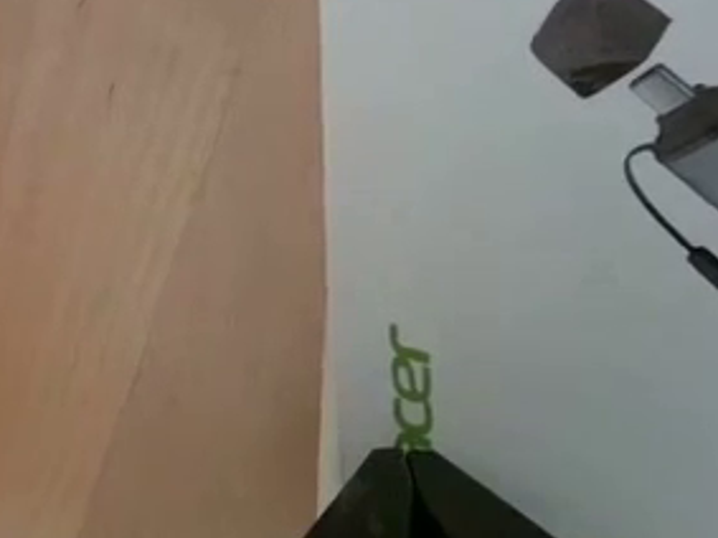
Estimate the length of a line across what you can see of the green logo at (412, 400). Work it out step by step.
True size ≈ 1.3 cm
Edge pixels: (409, 345), (415, 446)
Size in the image = √((415 - 409)² + (446 - 345)²) = 101 px
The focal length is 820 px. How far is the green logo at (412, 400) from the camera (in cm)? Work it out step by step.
Distance from the camera = focal length · true size / size in the image = 820 · 1.3 / 101 = 10.6 cm
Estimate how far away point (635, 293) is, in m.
0.10
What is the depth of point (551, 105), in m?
0.10
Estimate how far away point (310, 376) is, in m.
0.12
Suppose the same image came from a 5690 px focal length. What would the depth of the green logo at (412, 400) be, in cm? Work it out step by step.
Distance from the camera = focal length · true size / size in the image = 5690 · 1.3 / 101 = 73.2 cm
